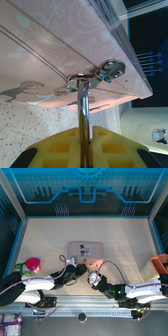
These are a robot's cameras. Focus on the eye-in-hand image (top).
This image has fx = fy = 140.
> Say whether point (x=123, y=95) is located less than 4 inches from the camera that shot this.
No.
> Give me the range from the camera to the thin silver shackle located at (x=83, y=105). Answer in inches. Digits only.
2.8
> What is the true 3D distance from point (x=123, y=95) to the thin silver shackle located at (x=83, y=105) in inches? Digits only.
3.1
